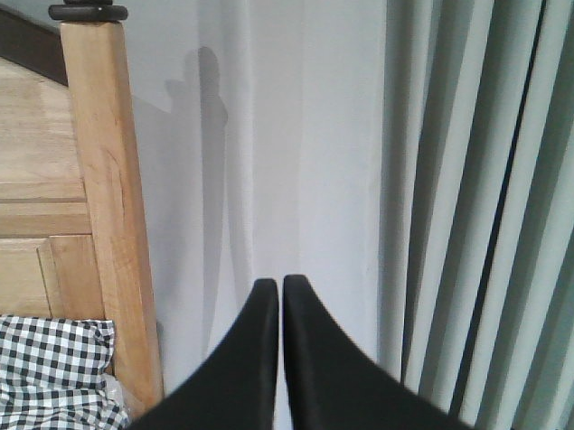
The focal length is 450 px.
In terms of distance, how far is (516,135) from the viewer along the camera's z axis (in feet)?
2.698

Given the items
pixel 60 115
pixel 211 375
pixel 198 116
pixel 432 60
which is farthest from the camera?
pixel 432 60

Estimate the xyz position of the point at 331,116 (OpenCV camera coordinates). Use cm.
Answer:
(7.2, -16.2, 72.7)

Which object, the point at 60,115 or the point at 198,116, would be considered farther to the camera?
the point at 198,116

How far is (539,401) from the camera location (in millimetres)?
1120

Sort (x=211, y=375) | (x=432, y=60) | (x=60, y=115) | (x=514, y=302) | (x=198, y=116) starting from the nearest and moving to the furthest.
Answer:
(x=211, y=375), (x=60, y=115), (x=198, y=116), (x=432, y=60), (x=514, y=302)

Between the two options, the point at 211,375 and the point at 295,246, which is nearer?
the point at 211,375

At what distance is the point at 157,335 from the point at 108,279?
16.0 cm

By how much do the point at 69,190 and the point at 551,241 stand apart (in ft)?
2.921

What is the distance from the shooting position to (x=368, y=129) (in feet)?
2.391

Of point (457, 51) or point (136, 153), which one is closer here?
point (136, 153)

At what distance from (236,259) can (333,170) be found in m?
0.224

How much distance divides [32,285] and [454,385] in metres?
0.903

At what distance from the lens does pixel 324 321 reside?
3.76 inches

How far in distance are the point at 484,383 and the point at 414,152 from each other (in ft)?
1.929

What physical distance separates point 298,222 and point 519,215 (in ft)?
1.425

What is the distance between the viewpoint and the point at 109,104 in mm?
582

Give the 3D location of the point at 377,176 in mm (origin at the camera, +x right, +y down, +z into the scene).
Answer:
(151, -65, 753)

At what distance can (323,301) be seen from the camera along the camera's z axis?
82.2cm

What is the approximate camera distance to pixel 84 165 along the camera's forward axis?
61.1 centimetres

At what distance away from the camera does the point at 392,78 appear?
2.527 ft

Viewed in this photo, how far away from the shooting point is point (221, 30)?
67.4cm

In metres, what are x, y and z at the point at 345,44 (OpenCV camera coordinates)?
(0.091, -0.265, 0.690)
